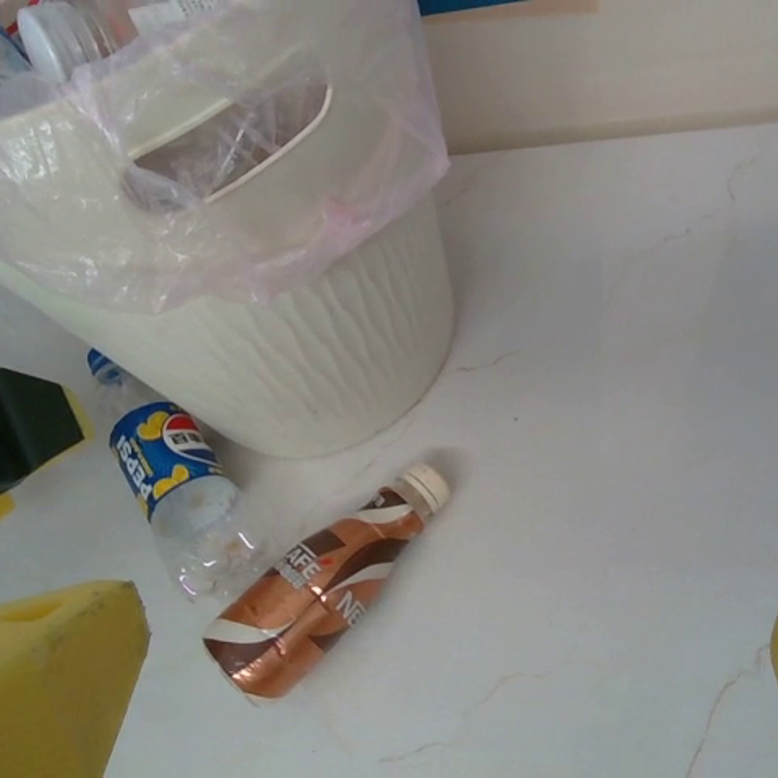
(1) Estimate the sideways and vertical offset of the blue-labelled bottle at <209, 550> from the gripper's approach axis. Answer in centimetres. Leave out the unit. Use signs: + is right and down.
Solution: [-15.1, 19.3]
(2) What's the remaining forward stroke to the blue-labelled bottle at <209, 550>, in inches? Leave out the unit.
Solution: 9.2
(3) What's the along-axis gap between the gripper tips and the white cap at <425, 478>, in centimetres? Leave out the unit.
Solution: 26.2
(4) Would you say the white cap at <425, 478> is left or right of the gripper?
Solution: left
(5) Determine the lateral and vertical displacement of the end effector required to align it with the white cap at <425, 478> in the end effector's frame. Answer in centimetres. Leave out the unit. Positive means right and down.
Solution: [-1.9, 15.7]
